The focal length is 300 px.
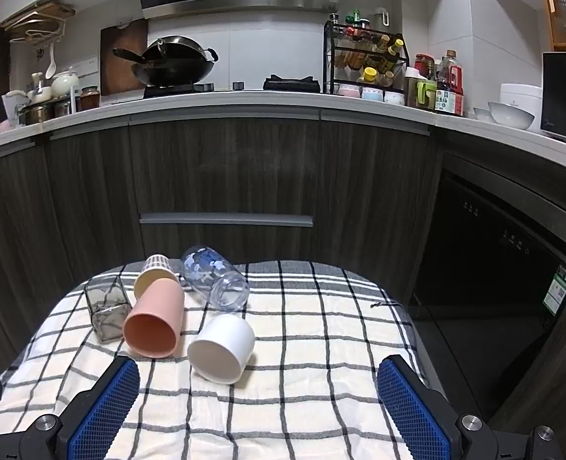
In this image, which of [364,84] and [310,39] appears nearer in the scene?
[364,84]

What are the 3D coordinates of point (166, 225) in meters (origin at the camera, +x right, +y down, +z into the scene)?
(-0.392, -0.022, 0.982)

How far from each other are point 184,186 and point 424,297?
899mm

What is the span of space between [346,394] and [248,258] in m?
0.759

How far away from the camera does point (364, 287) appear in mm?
527

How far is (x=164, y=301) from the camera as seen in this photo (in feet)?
1.195

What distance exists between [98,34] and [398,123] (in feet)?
4.906

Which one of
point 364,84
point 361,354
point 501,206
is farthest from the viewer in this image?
point 364,84

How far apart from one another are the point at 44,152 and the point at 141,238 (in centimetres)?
52.7

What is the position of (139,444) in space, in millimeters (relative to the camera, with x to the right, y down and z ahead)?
(-143, 213, 225)

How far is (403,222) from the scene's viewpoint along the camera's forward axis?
98.8 centimetres

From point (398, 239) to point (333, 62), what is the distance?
0.756 metres

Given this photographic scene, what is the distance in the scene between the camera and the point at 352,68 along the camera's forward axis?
123.6cm

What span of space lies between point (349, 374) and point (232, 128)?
0.752m

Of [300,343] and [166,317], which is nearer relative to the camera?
[166,317]

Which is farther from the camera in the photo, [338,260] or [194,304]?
[338,260]

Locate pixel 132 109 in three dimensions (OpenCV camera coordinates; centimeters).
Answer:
(-44.7, -38.7, 80.4)

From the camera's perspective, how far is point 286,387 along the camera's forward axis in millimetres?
321

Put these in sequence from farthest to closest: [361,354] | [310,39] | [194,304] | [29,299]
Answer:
1. [310,39]
2. [29,299]
3. [194,304]
4. [361,354]

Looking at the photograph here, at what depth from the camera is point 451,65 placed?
0.811 metres

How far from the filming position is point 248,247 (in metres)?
1.019

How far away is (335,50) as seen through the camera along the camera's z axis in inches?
43.61

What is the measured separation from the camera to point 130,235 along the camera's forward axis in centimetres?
99.6
